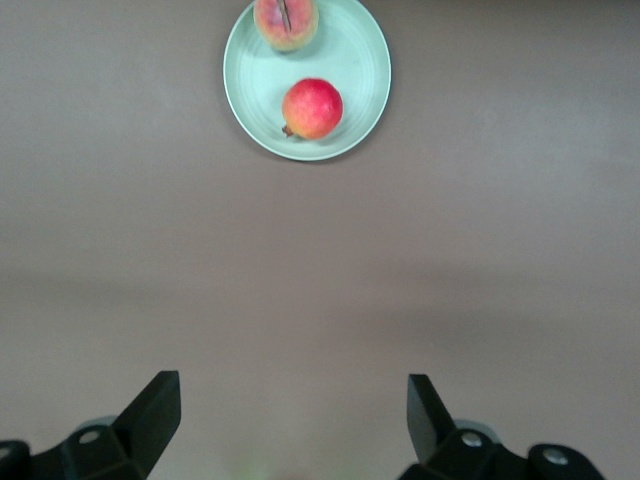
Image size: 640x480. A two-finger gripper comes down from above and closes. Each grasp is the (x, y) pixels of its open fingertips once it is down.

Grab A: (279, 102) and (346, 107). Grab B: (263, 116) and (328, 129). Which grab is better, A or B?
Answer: A

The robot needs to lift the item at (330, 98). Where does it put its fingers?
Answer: [[278, 109], [346, 109]]

